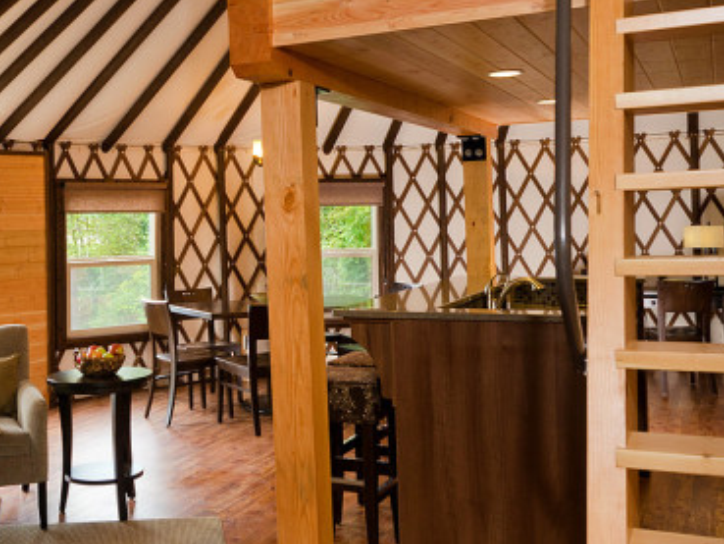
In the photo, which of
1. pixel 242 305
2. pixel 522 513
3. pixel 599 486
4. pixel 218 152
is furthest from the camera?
pixel 218 152

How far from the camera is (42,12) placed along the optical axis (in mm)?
4933

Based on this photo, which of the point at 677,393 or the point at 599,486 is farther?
the point at 677,393

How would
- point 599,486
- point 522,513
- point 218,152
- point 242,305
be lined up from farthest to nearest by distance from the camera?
1. point 218,152
2. point 242,305
3. point 522,513
4. point 599,486

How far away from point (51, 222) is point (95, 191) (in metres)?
0.43

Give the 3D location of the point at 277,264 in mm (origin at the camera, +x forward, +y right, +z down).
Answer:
(2990, -277, -27)

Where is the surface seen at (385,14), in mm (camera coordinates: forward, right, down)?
(2699, 65, -752)

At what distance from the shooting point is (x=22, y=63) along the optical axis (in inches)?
213

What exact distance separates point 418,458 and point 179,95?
4.26 m

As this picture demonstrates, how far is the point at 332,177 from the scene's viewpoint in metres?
8.20

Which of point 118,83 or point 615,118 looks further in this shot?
point 118,83

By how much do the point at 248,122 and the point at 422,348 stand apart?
4794 mm

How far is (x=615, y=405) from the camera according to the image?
6.20ft

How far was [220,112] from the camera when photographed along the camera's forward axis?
739cm

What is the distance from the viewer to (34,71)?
225 inches

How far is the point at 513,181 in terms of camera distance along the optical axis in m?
8.16

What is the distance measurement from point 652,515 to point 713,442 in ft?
7.95

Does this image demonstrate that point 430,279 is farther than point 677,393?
Yes

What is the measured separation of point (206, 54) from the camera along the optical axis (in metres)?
6.62

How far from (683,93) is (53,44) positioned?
4607 millimetres

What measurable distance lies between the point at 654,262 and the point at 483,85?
2219mm

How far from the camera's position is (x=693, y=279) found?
709 cm

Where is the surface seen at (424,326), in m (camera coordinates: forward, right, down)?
(3.43, 0.21, 0.19)
